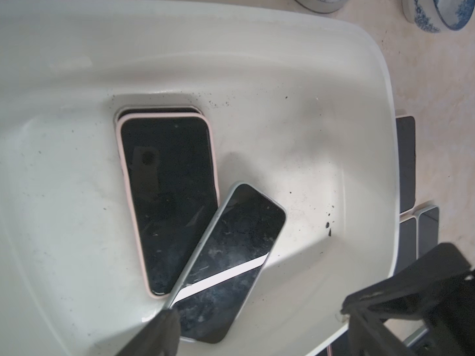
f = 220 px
Query: how far r the fingers from the matte pink-cased phone
In m, please.
Result: 0.169 m
